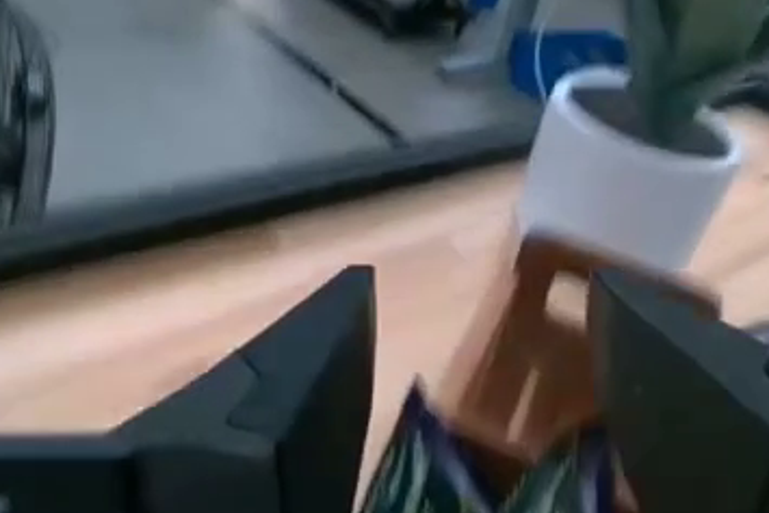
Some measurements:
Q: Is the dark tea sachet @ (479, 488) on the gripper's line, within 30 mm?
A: No
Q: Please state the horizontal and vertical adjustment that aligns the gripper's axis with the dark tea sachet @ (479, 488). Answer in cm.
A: 0.2 cm right / 6.0 cm down
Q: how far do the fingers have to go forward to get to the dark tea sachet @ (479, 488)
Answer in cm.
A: 2.4 cm
